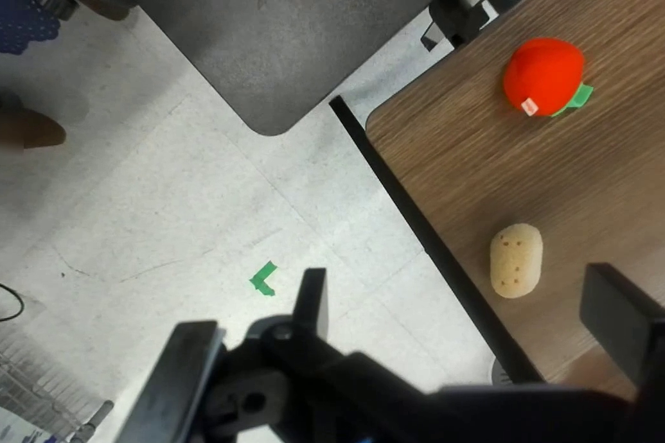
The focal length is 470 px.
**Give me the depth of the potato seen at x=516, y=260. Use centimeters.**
35.3 centimeters.

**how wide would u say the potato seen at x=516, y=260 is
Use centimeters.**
3.8 centimeters.

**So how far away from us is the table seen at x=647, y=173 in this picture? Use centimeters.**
37.3 centimeters.

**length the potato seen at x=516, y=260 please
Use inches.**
2.3 inches.

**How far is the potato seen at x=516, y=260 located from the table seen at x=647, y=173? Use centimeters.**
13.0 centimeters.

